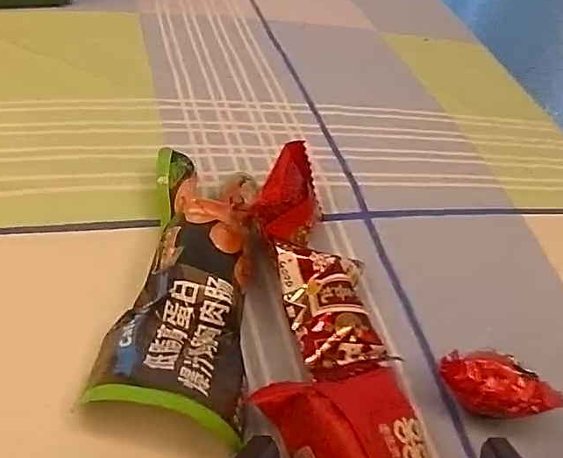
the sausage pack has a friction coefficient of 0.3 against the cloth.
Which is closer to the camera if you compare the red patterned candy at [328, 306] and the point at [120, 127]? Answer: the red patterned candy at [328, 306]
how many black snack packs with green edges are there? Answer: just one
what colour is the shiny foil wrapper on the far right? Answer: red
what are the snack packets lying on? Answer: they're lying on a checked tablecloth.
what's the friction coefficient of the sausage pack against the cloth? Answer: 0.3
